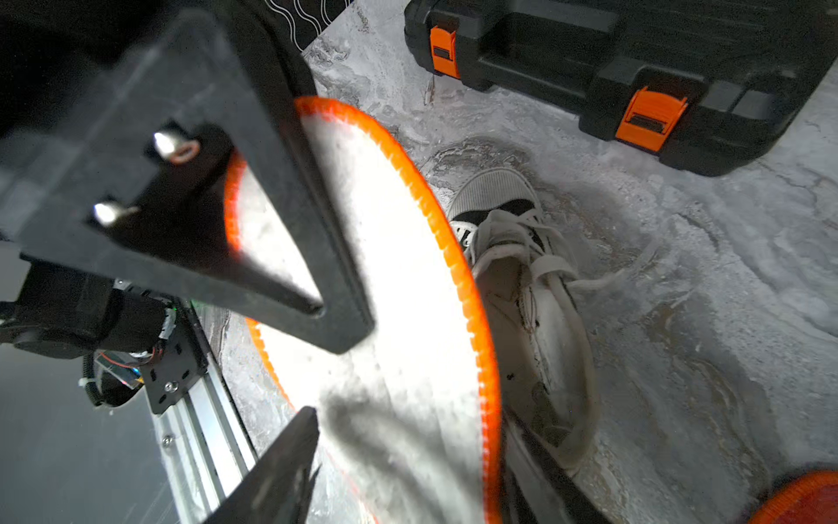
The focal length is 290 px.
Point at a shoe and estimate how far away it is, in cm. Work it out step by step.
Pixel: (519, 257)
Opposite edges: (489, 169), (579, 464)
Apparent size = √((579 − 489)² + (464 − 169)²) = 308 px
True size ≈ 21.4 cm
Distance = focal length × true size ÷ apparent size = 290 × 21.4 ÷ 308 = 20.1 cm
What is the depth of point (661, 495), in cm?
19.3
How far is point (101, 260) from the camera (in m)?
0.07
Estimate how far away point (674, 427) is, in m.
0.20
